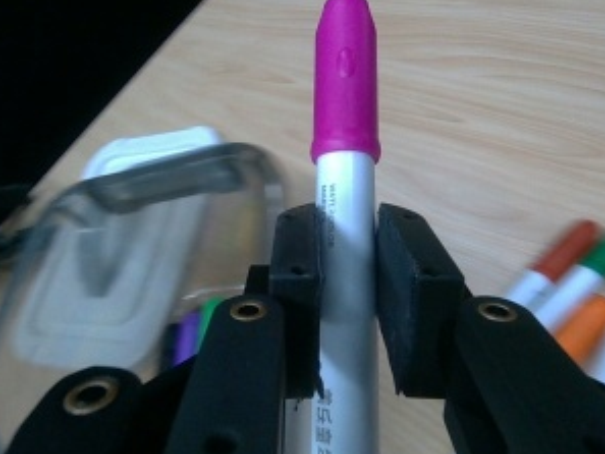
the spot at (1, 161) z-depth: 0.61 m
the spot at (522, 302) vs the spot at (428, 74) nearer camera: the spot at (522, 302)
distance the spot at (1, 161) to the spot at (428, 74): 0.57 m
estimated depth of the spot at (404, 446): 0.25 m
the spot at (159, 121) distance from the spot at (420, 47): 0.29 m
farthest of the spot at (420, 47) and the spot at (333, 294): the spot at (420, 47)
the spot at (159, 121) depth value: 0.50 m
